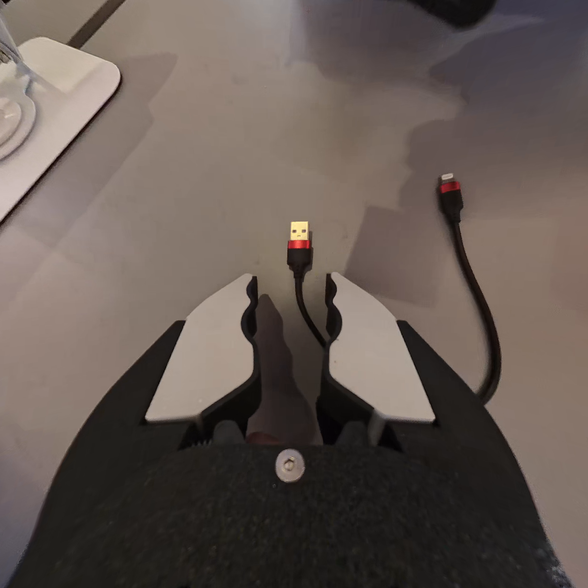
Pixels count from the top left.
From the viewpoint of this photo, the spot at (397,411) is 6.2 centimetres away.
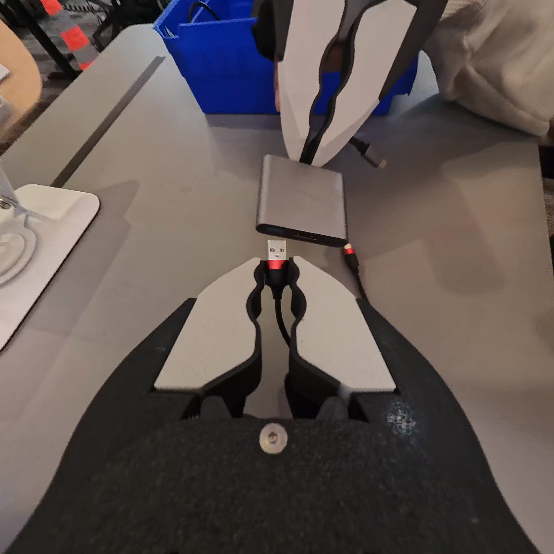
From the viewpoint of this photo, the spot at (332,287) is 10.1 centimetres away.
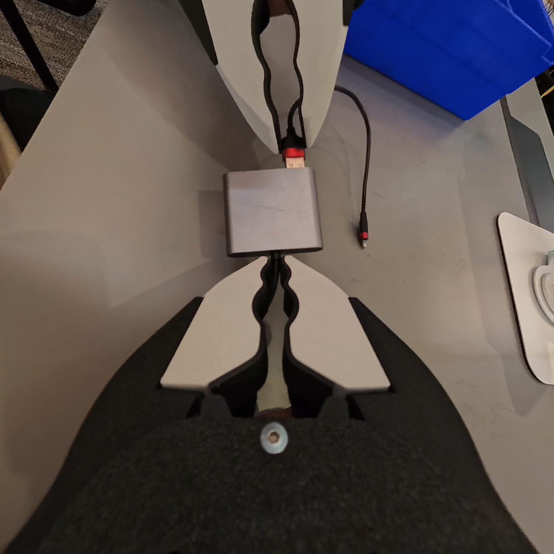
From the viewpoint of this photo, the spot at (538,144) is 45.8 centimetres away.
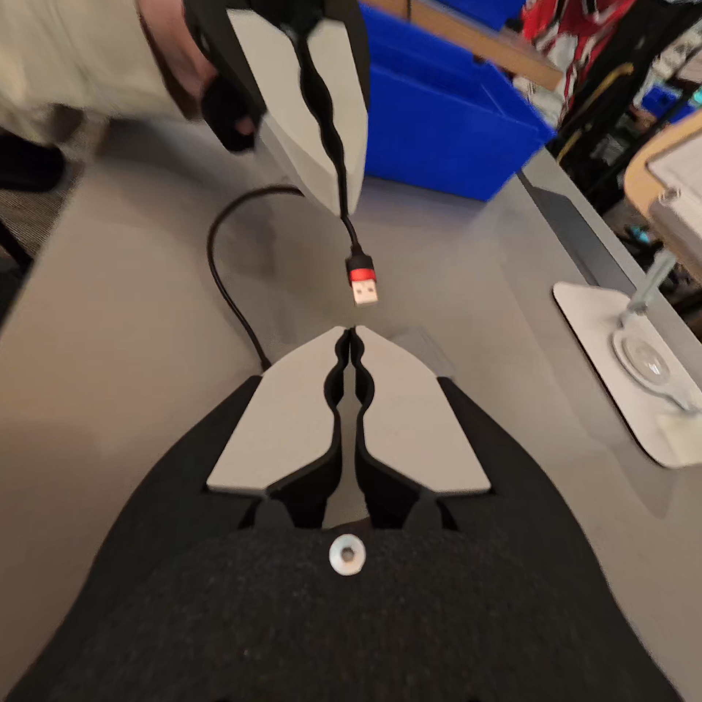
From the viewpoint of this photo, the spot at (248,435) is 7.5 centimetres away.
